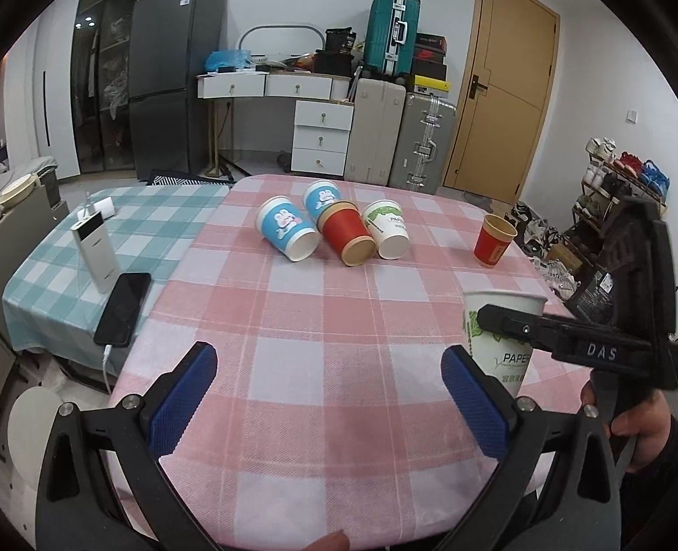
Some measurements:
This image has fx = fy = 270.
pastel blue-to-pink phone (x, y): Pastel blue-to-pink phone not found.
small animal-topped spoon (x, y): No small animal-topped spoon in this image.
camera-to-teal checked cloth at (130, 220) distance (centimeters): 57.2
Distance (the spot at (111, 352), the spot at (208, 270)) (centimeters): 22.6
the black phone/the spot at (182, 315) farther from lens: black phone
